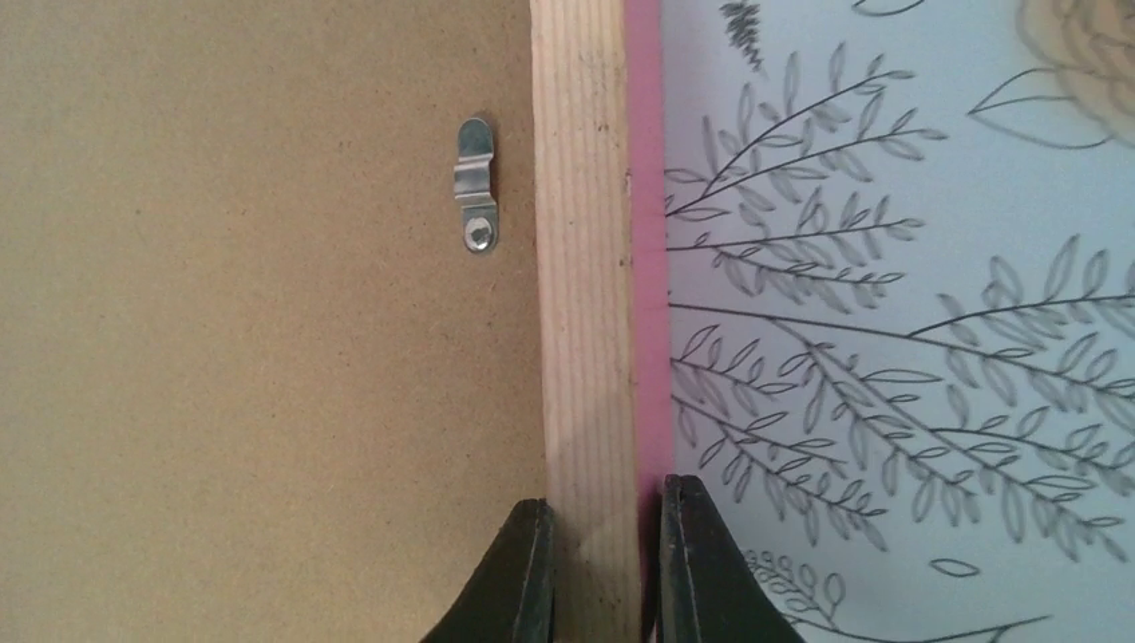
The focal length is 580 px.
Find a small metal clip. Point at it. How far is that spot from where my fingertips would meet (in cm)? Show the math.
Where the fingertips would meet: at (581, 531), depth ≈ 9.5 cm
Small metal clip: at (474, 134), depth ≈ 11.3 cm
Ahead = object depth - fingertip depth = 11.3 - 9.5 = 1.8 cm
Right of the fingertips ≈ -2.1 cm
Down from the fingertips ≈ -7.2 cm
Distance = sqrt(ahead^2 + right^2 + down^2) = sqrt(1.8^2 + (-2.1)^2 + (-7.2)^2) = 7.7 cm
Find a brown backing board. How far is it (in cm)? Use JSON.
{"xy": [273, 441], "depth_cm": 13.6}
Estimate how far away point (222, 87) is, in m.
0.141
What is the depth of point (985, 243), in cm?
8.1
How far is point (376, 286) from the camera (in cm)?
12.4
